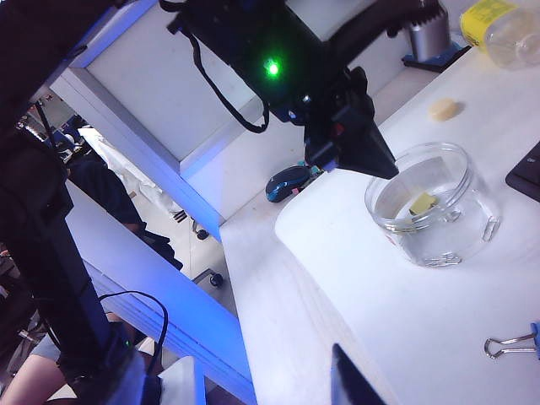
To line up with the clip, the gripper must shift right.
Ignoring sideways offset, the clip is ahead of the fingertips along the approach axis by 113 mm.
In my own camera frame, to point at the clip I have to go down.
